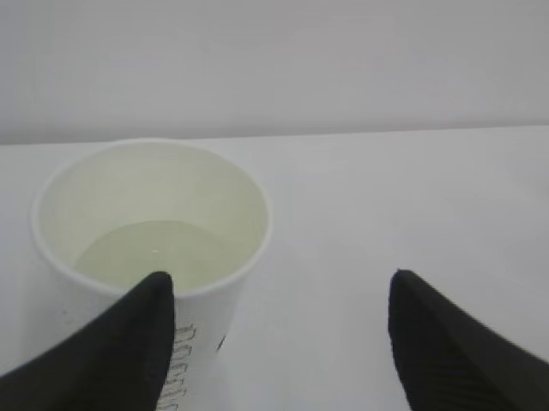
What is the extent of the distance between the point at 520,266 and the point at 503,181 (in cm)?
14.4

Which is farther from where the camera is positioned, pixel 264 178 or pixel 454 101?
pixel 454 101

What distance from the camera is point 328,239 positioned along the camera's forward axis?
0.336 meters

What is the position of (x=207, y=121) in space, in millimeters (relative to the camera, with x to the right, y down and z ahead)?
(-70, -73, 437)

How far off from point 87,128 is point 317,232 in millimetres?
236

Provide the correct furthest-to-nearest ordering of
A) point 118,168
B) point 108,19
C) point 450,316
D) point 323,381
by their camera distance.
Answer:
point 108,19, point 323,381, point 118,168, point 450,316

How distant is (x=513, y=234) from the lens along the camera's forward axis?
15.35 inches

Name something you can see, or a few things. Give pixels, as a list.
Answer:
- water [159, 257]

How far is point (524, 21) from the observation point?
498 millimetres

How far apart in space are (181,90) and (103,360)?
359 mm

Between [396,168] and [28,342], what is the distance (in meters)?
0.357

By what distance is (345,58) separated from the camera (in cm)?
44.7

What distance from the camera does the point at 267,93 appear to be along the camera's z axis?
17.41 inches

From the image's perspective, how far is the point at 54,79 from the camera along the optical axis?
0.358 metres

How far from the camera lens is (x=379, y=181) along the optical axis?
0.419 m

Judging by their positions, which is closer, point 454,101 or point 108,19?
point 108,19

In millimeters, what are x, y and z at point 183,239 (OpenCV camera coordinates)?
(-44, 23, 205)

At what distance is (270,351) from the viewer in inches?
9.77
